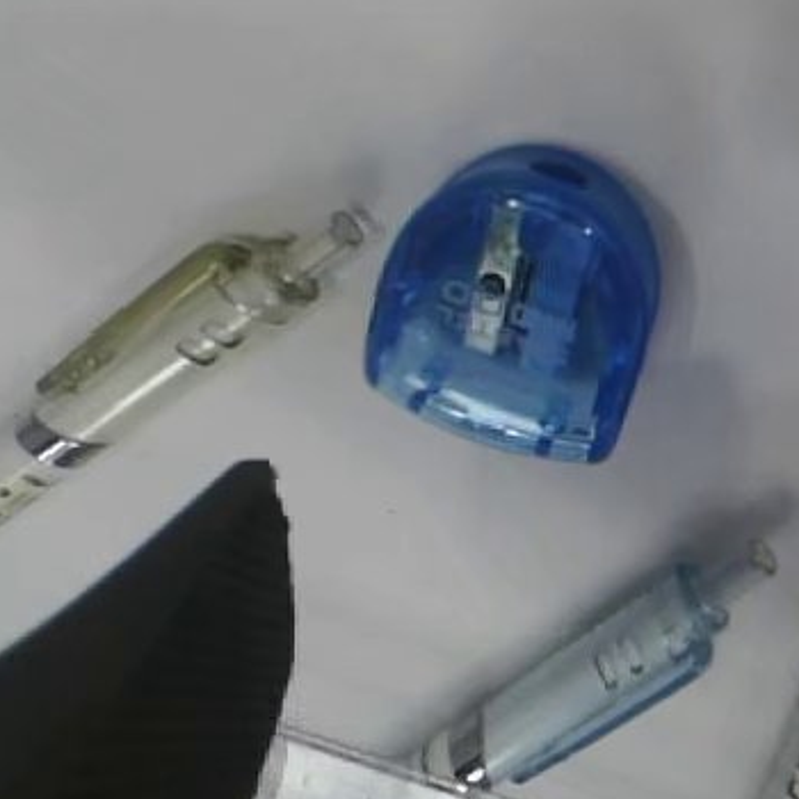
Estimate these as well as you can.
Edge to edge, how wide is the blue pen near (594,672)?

0.016 m.

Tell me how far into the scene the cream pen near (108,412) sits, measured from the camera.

0.169 m.

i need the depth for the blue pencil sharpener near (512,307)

0.148 m.

